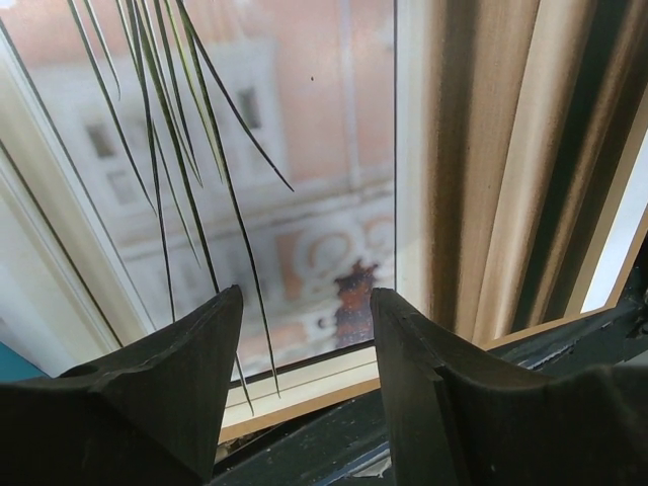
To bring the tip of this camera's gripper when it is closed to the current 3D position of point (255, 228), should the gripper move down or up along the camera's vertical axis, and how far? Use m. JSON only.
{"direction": "up", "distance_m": 0.026}

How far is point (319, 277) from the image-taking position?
157 millimetres

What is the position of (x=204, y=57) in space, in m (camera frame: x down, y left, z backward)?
(-0.051, 0.033, -0.104)

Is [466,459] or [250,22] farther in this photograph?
[250,22]

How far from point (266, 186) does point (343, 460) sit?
19.7 cm

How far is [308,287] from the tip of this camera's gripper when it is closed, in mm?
10

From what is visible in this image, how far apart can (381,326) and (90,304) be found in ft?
0.328

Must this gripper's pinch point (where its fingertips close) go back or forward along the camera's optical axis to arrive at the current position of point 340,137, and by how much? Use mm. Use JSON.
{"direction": "back", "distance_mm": 22}

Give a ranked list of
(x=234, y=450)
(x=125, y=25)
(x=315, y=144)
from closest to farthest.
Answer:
(x=125, y=25) < (x=315, y=144) < (x=234, y=450)

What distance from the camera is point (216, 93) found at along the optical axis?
0.110 m

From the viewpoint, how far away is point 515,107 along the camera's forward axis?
0.139m

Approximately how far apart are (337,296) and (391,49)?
3.68 inches

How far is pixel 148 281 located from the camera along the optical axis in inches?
5.41

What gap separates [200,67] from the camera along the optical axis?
10.5cm

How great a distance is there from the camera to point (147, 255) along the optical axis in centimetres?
13.2

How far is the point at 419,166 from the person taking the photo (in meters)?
0.141

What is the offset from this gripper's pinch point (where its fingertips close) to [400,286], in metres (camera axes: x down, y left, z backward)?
(-0.002, -0.038, -0.023)

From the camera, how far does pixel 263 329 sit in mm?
163

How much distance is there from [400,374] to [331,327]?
7.4 cm

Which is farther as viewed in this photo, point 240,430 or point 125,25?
point 240,430

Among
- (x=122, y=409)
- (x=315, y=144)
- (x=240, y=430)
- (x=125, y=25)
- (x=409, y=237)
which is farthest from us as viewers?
(x=240, y=430)

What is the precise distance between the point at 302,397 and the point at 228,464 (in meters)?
0.070

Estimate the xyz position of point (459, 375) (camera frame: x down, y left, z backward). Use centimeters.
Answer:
(2.0, -2.1, -6.2)

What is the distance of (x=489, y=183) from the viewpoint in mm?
155

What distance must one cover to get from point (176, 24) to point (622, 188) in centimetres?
19.1

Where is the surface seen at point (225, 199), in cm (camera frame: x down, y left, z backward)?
(-1.6, 3.3, -12.8)

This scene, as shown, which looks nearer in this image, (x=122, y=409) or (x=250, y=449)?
(x=122, y=409)
